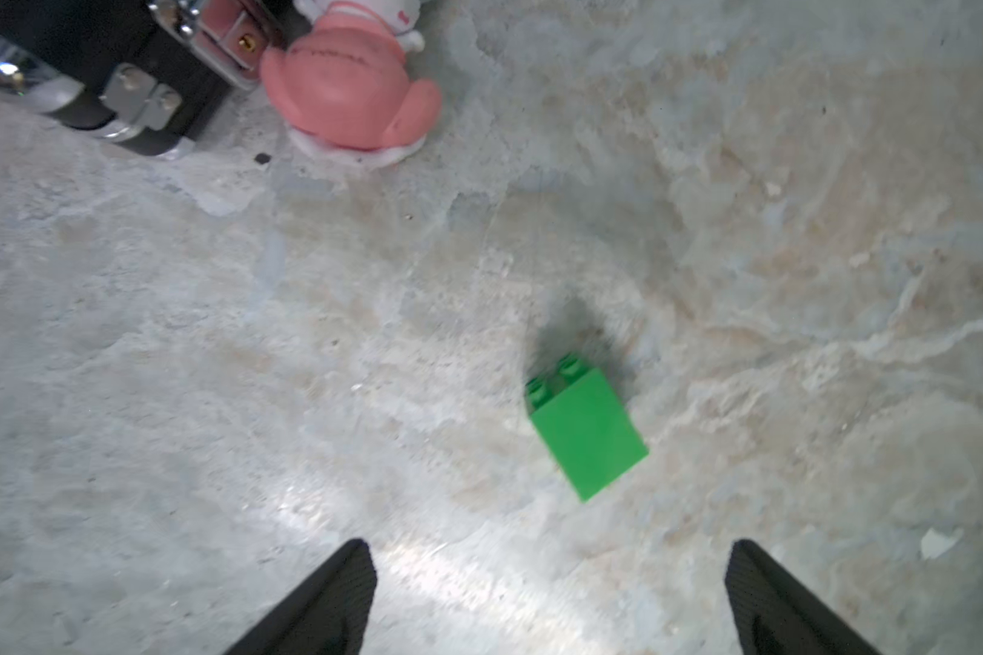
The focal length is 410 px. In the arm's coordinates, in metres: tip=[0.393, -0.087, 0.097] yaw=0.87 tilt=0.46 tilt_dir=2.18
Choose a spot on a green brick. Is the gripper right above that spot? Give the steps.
Green brick: at (585, 434)
Where the gripper would land: (525, 435)
Offset right in the image ≈ 0.020 m
Offset up in the image ≈ 0.009 m
Image right, in the arm's axes = (cos(yaw), sin(yaw)) = (cos(0.87), sin(0.87)) = (0.645, 0.764)
Image up, in the arm's axes = (-sin(yaw), cos(yaw)) = (-0.764, 0.645)
Move = offset right × image right + offset up × image up = 0.020 × (0.645, 0.764) + 0.009 × (-0.764, 0.645) = (0.006, 0.021) m
Target = tip + move = (0.393, -0.087) + (0.006, 0.021) = (0.399, -0.066) m
Distance to move = √(0.006² + 0.021²) = 0.022 m
Lined up (within 0.02 m)? 0.022 ≥ 0.02, so no
